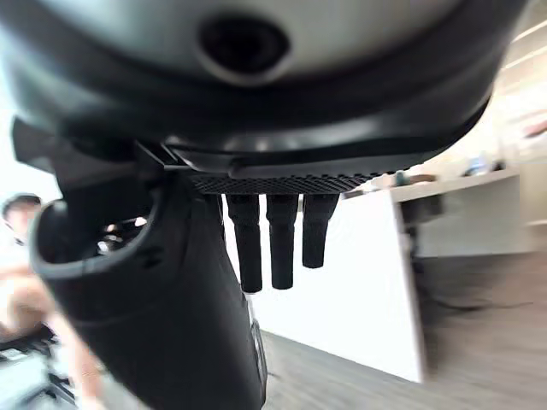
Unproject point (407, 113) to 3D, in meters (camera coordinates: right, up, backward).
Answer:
(0.029, 0.021, -0.055)

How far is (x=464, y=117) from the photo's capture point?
5.8cm

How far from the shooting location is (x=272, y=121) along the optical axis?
54 mm

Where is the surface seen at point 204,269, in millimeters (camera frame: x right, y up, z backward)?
(-18, -15, -67)

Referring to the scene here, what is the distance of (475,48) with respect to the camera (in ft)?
0.144

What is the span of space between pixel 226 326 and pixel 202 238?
0.095 feet

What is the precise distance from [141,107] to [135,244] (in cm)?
2.8

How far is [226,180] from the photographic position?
8.2 cm

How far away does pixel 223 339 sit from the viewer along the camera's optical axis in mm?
76

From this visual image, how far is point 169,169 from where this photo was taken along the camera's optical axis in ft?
0.207

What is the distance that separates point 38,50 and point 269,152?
0.044m

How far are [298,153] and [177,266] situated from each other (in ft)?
0.129

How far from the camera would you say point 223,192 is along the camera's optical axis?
93 mm

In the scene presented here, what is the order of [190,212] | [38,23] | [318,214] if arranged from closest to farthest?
1. [38,23]
2. [190,212]
3. [318,214]

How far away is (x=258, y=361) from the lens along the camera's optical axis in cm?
9.6

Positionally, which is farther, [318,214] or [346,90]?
[318,214]

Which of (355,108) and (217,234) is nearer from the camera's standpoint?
(355,108)

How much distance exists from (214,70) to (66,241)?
0.050 m

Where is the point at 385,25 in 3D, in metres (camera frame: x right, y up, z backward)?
(0.018, 0.030, -0.040)

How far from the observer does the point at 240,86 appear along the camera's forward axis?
0.048m

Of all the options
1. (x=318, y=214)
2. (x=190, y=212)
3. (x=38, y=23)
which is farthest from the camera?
(x=318, y=214)

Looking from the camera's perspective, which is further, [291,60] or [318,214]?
[318,214]

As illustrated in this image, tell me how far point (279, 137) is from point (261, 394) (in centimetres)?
10.1
